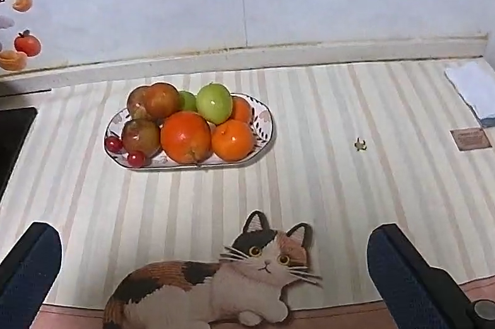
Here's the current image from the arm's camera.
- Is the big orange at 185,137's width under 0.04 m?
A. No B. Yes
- A. No
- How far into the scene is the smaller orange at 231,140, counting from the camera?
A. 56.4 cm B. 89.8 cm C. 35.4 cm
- A. 56.4 cm
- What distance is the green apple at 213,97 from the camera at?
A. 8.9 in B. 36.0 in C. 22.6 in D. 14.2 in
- C. 22.6 in
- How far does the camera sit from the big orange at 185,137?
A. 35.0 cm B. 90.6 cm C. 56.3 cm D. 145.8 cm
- C. 56.3 cm
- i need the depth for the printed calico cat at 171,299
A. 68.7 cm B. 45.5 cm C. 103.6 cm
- B. 45.5 cm
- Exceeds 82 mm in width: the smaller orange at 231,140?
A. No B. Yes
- A. No
